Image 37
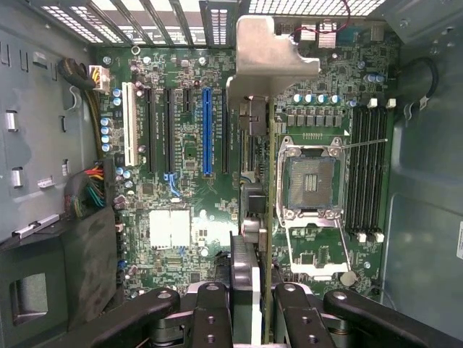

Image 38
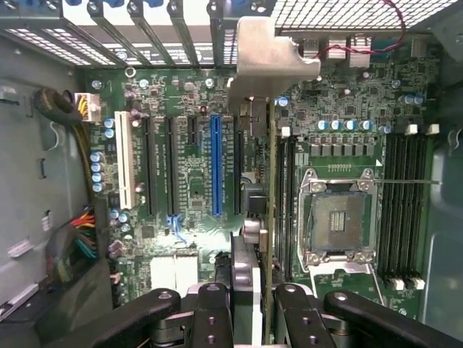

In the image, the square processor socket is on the right.
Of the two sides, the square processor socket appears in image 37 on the right.
